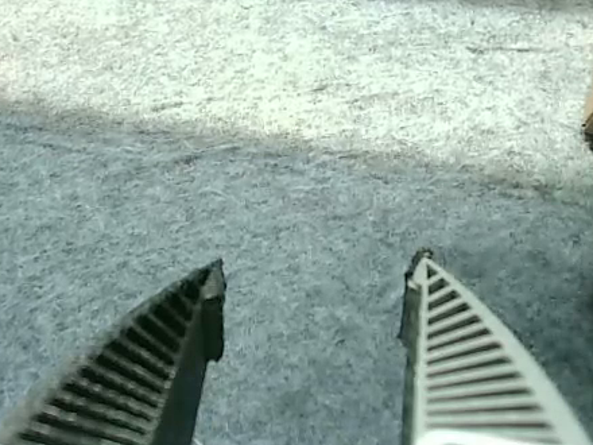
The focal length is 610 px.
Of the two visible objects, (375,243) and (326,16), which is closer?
(375,243)

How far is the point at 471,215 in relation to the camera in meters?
0.221

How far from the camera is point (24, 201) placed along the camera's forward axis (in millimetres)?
221

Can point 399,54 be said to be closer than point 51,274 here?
No

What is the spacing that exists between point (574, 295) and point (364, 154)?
0.085m

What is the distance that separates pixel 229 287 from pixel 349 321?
4.2cm

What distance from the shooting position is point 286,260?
8.37 inches

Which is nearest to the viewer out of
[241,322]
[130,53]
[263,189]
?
[241,322]

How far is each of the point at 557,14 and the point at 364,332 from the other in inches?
6.38

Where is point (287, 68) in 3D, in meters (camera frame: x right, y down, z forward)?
(-0.004, -0.064, 0.247)

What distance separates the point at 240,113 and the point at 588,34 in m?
0.147

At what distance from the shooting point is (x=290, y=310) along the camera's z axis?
0.674 ft

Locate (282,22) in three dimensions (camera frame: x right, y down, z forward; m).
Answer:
(-0.006, -0.086, 0.257)

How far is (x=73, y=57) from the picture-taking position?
0.818 ft

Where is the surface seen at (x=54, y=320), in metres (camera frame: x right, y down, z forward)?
(-0.082, 0.033, 0.203)

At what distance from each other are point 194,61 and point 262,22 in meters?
0.035

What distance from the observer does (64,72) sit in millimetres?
246

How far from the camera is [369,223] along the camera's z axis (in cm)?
21.9

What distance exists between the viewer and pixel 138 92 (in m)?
0.242

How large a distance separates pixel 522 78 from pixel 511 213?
6.1 centimetres

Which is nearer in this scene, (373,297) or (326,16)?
(373,297)

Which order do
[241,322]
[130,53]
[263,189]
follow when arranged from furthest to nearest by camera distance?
[130,53] > [263,189] > [241,322]

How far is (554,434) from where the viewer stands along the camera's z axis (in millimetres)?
85
